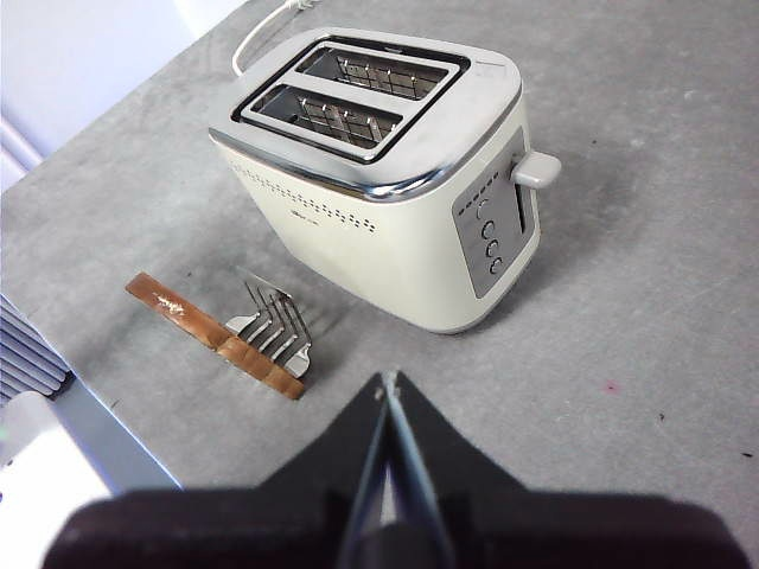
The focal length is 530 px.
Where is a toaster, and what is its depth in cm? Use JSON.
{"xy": [393, 179], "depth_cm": 32.2}
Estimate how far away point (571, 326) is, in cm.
42.6
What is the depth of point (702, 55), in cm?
56.2
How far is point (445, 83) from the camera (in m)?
0.363
